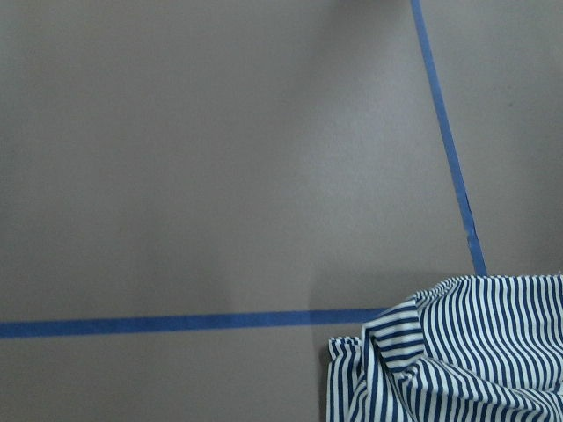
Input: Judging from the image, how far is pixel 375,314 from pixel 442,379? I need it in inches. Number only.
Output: 2.3
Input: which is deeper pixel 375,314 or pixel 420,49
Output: pixel 420,49
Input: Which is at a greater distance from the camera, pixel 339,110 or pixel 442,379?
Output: pixel 339,110
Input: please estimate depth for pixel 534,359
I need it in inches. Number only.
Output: 11.4
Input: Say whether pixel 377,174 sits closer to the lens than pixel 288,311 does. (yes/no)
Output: no
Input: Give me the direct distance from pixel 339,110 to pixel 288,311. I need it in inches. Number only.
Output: 6.9
